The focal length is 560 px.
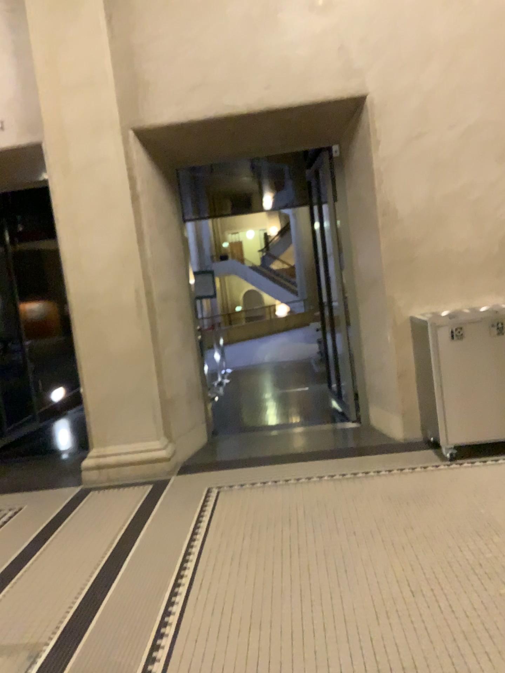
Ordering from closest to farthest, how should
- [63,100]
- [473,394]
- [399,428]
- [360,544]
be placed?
[360,544] < [473,394] < [63,100] < [399,428]

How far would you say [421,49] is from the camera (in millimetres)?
4266

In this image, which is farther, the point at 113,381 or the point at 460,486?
the point at 113,381

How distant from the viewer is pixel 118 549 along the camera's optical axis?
3.21 metres

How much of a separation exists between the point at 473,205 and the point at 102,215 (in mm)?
2869

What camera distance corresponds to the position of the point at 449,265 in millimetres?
4410

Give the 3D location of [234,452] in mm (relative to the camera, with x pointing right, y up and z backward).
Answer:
(-145, -1038, -4746)

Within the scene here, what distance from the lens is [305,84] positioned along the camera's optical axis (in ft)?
14.2

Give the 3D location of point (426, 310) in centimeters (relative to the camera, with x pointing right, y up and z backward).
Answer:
(139, 15, -449)

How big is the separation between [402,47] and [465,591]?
376cm

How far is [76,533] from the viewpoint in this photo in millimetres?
3500

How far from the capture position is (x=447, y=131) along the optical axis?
14.1 feet

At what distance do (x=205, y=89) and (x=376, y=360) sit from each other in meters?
2.62

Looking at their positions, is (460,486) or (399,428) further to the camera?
(399,428)

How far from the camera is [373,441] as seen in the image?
4.66m

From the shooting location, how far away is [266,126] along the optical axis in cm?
451

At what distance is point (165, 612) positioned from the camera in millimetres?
2553

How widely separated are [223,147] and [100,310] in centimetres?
173

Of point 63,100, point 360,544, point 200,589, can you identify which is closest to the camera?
point 200,589

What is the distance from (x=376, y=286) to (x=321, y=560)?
244 centimetres

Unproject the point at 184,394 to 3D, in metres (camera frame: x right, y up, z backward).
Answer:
(-0.59, -0.57, -4.94)

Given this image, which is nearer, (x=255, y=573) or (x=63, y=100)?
(x=255, y=573)

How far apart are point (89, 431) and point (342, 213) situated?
2847mm
